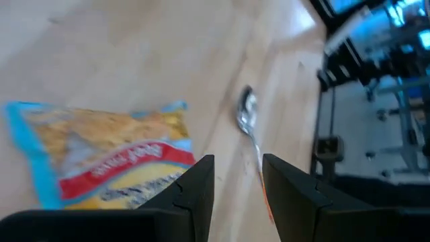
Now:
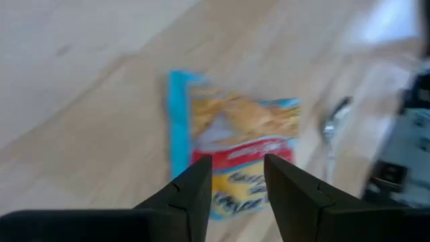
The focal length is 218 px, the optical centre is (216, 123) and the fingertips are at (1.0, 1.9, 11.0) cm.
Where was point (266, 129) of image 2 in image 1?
[132, 137]
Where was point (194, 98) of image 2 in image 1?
[37, 125]
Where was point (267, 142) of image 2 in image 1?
[135, 149]
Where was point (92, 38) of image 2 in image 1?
out of view
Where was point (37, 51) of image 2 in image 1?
out of view
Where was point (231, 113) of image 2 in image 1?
[84, 130]
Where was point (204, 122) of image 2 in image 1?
[62, 147]
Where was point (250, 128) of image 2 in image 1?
[110, 140]
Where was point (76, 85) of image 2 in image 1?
out of view
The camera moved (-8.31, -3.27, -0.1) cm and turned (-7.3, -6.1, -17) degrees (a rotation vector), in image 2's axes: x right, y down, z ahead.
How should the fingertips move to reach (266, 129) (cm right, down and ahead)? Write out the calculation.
Match in image 1: (132, 137)
Lens distortion: small
With the camera's turn undone = (132, 137) rotated by (7.3, 6.1, 17) degrees = (161, 88)
Shift in x = 161 - 266 = -105 px
Pixels from centre = 161 - 216 = -55 px
Depth = (focal length * move right - pixels from centre * move ahead) / shift = (218 * (-8.31) - (-55) * (-0.1)) / (-105) = (-1811.58 - 5.5) / (-105) = -1817.08 / (-105) = 17.3 cm
Right of the camera = (x - centre x) * depth / focal length = (266 - 216) * 17.3 / 218 = 4.0 cm
Down from the camera = (y - centre y) * depth / focal length = (129 - 123) * 17.3 / 218 = 0.5 cm
Offset = (right, down, depth) - fingertips = (4.0, 0.5, 17.3) - (1.0, 1.9, 11.0) = (3.0, -1.4, 6.3) cm
Between the fingers? no
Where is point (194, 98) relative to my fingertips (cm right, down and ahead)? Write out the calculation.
Match in image 1: (37, 125)
Lens distortion: small
With the camera's turn undone = (37, 125) rotated by (7.3, 6.1, 17) degrees = (80, 52)
Shift in x = 80 - 194 = -114 px
Pixels from centre = 80 - 216 = -136 px
Depth = (focal length * move right - pixels from centre * move ahead) / shift = (218 * (-8.31) - (-136) * (-0.1)) / (-114) = (-1811.58 - 13.6) / (-114) = -1825.18 / (-114) = 16.0 cm
Right of the camera = (x - centre x) * depth / focal length = (194 - 216) * 16.0 / 218 = -1.6 cm
Down from the camera = (y - centre y) * depth / focal length = (98 - 123) * 16.0 / 218 = -1.8 cm
Offset = (right, down, depth) - fingertips = (-1.6, -1.8, 16.0) - (1.0, 1.9, 11.0) = (-2.6, -3.7, 5.0) cm
Between the fingers? no
